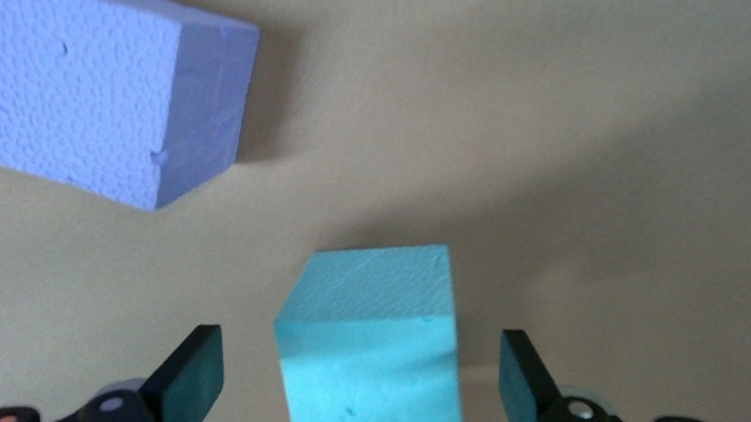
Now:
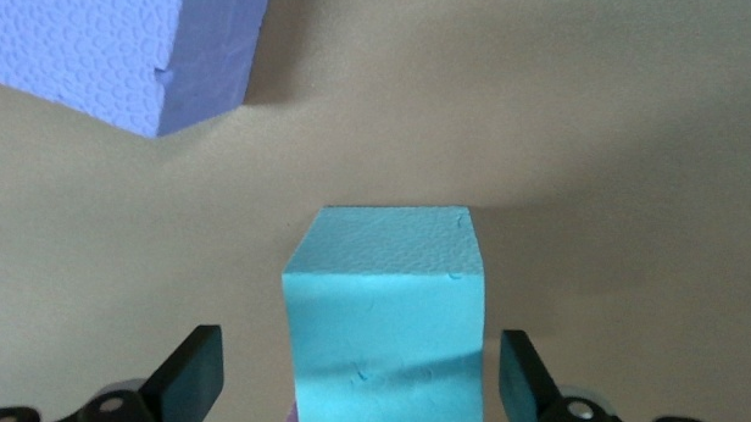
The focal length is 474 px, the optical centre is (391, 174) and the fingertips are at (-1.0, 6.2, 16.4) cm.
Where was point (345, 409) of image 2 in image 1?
out of view
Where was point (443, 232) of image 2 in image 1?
[420, 273]
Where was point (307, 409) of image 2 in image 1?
out of view
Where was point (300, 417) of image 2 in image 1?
out of view
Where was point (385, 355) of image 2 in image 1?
[370, 392]
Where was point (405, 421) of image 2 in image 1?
out of view
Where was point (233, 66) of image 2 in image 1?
[223, 133]
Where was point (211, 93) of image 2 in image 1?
[204, 161]
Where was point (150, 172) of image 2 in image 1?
[155, 227]
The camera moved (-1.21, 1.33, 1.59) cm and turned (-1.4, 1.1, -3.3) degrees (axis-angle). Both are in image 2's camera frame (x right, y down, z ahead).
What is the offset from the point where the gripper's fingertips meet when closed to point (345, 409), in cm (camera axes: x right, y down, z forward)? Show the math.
In image 1: out of view, so can't triangulate
Estimated depth ≈ 14.6 cm
Right of the camera = (x − centre x) × depth / focal length = (345 − 391) × 14.6 / 474 = -1.4 cm
Down from the camera = (y − centre y) × depth / focal length = (409 − 174) × 14.6 / 474 = 7.2 cm
Offset = (right, down, depth) − fingertips = (-1.4, 7.2, 14.6) − (-1.0, 6.2, 16.4) = (-0.4, 1.0, -1.8) cm
Between the fingers? yes
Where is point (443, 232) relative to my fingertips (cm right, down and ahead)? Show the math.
In image 1: (420, 273)
Lens distortion: small
Without the rotation = (420, 273) rotated by (1.4, -1.1, 3.3) degrees = (405, 262)
Disparity in x = 405 − 443 = -38 px
Pixels from centre = 405 − 391 = 14 px
Depth = (focal length × move right − pixels from centre × move ahead) / disparity = (474 × (-1.21) − 14 × 1.59) / (-38) = (-573.54 − 22.26) / (-38) = -595.8 / (-38) = 15.7 cm
Right of the camera = (x − centre x) × depth / focal length = (443 − 391) × 15.7 / 474 = 1.7 cm
Down from the camera = (y − centre y) × depth / focal length = (232 − 174) × 15.7 / 474 = 1.9 cm
Offset = (right, down, depth) − fingertips = (1.7, 1.9, 15.7) − (-1.0, 6.2, 16.4) = (2.7, -4.3, -0.7) cm
Between the fingers? no
